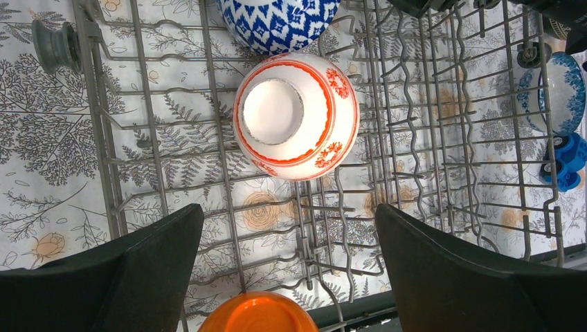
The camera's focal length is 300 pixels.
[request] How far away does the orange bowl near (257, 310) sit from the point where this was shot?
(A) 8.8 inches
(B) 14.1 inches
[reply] A
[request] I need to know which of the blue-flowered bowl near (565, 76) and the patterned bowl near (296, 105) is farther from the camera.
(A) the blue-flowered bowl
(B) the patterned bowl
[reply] A
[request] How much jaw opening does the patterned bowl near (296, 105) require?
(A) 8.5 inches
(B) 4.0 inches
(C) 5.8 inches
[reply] B
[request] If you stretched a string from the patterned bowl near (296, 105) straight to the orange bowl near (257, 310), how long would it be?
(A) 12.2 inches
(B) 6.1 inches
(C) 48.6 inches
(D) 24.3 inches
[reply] B
